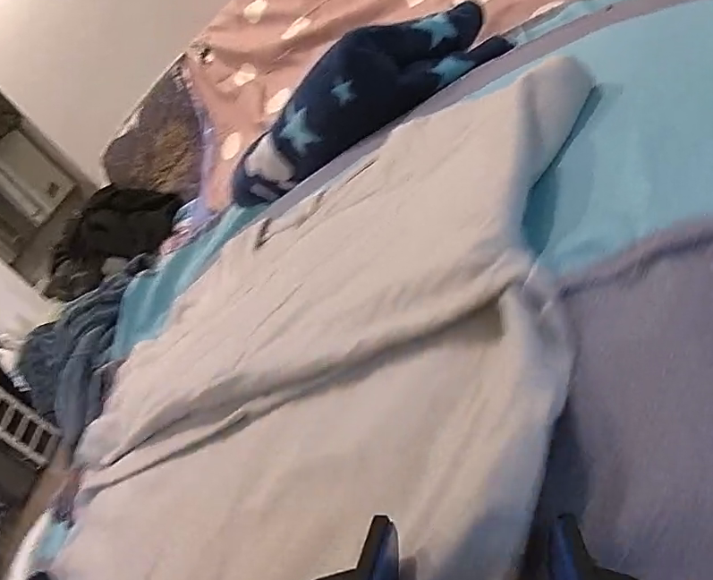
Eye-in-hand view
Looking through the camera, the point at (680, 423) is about 0.109 m away.
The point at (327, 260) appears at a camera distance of 0.314 m.
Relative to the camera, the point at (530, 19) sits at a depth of 0.690 m.
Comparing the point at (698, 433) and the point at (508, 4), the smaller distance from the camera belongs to the point at (698, 433).
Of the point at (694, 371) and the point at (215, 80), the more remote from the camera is the point at (215, 80).
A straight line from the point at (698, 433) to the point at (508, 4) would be 0.801 m long.
